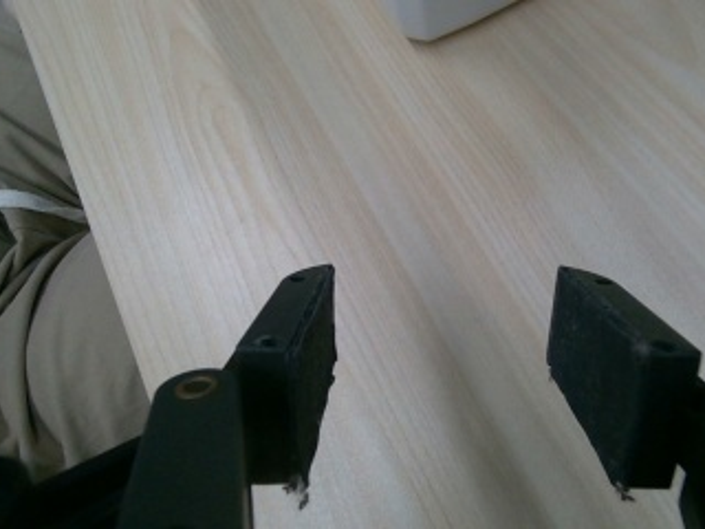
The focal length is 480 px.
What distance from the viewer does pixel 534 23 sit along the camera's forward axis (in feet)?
0.617

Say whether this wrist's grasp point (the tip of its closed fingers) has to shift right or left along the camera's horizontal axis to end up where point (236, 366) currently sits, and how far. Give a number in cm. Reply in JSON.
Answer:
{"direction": "left", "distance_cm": 3.6}

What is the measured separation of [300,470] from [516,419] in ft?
0.326

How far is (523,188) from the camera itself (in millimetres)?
172

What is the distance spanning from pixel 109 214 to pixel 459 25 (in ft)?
0.540

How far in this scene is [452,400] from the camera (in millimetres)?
158

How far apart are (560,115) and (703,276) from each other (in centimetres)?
7.6

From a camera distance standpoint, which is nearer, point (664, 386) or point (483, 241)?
point (664, 386)

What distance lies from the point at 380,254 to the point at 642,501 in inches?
4.55

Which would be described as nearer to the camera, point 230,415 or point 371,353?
point 230,415

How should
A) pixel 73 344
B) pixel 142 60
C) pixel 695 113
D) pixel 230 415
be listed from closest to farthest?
pixel 230 415, pixel 695 113, pixel 142 60, pixel 73 344

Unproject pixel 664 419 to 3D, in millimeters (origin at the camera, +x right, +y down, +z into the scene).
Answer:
(46, 23, 66)

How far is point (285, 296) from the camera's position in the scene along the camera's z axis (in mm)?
90

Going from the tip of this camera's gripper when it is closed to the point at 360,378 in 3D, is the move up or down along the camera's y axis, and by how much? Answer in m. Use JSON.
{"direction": "down", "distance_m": 0.033}

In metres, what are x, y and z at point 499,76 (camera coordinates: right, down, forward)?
(0.058, -0.075, 0.186)

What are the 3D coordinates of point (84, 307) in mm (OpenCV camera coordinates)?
(-166, 27, 313)

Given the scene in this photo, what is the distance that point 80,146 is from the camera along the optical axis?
22.6cm

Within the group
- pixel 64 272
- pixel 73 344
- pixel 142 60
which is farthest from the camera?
pixel 64 272

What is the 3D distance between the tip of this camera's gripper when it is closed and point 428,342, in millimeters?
59

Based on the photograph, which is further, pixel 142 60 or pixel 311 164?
pixel 142 60

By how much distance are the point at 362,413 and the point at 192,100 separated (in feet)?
0.502

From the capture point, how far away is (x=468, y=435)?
0.155m

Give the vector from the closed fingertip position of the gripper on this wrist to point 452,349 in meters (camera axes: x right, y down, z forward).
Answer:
(0.016, 0.023, 0.052)

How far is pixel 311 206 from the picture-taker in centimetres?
18.9

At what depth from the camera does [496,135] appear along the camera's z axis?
0.179 m

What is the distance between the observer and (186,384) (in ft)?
0.232
